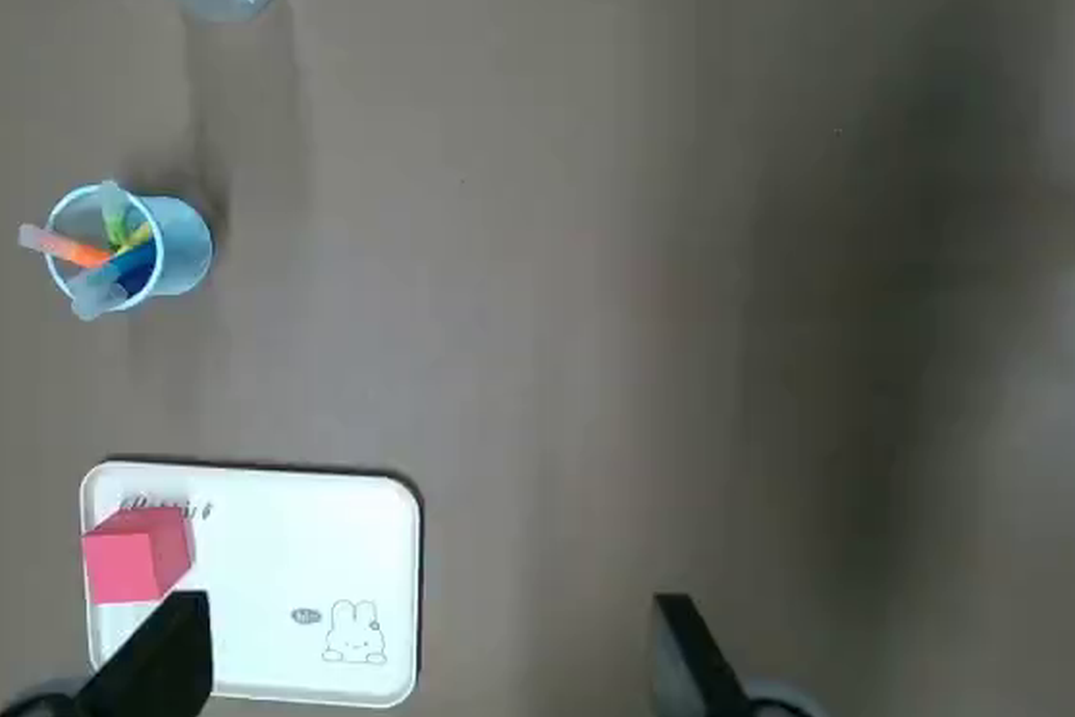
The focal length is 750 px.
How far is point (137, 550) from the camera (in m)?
0.610
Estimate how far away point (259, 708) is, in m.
0.702
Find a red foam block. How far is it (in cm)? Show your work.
Location: (135, 554)
Edge pixels: (131, 512), (144, 600)
Size in the image = √((144 − 131)² + (600 − 512)²) = 89 px
Physical size ≈ 7.6 cm
Depth = focal length × physical size ÷ size in the image = 750 × 7.6 ÷ 89 = 64.0 cm
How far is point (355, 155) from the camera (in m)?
0.605
